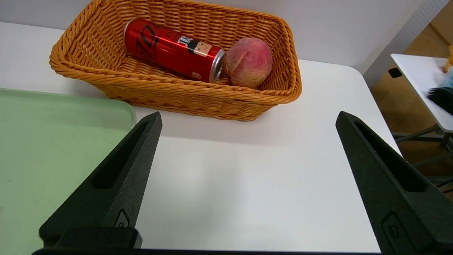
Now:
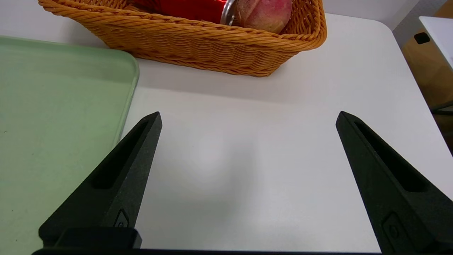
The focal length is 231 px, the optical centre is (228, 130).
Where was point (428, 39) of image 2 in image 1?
[400, 74]
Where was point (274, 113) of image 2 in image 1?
[260, 155]
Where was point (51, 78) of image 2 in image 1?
[54, 126]
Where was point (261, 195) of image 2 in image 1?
[248, 235]
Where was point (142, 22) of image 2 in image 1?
[141, 82]
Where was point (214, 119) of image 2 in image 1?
[205, 162]
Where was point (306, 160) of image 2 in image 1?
[289, 200]
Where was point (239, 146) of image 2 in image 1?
[227, 188]
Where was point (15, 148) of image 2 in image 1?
[18, 196]
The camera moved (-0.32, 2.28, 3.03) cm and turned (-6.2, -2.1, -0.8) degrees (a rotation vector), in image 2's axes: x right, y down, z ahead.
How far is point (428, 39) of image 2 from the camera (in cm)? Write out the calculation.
In image 1: (400, 74)
Lens distortion: small
Without the rotation = (400, 74) rotated by (6.2, 2.1, 0.8) degrees = (421, 47)
Parallax in y = 47 - 39 = 8 px, too small to triangulate
Depth by eye ≈ 92.9 cm
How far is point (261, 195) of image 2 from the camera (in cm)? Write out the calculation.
In image 1: (248, 235)
Lens distortion: small
Without the rotation = (248, 235) rotated by (6.2, 2.1, 0.8) degrees = (254, 207)
Parallax in y = 207 - 195 = 12 px
Pixels from centre = 207 - 130 = 77 px
Depth = (focal length * move down - pixels from centre * move ahead) / parallax = (231 * 2.28 - 77 * 3.03) / 12 = (526.68 - 233.31) / 12 = 293.37 / 12 = 24.4 cm
